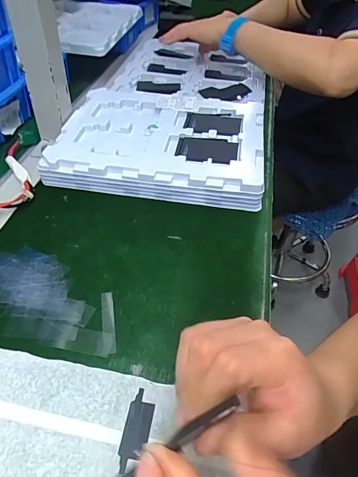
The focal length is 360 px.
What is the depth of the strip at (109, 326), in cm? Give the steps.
Opposite edges: (106, 292), (110, 354)
True size ≈ 5.6 cm
Size in pixels = sqrt((110 - 106)^2 + (354 - 292)^2) = 62 px
Distance = focal length * true size / size in pixels = 360 * 5.6 / 62 = 32.5 cm
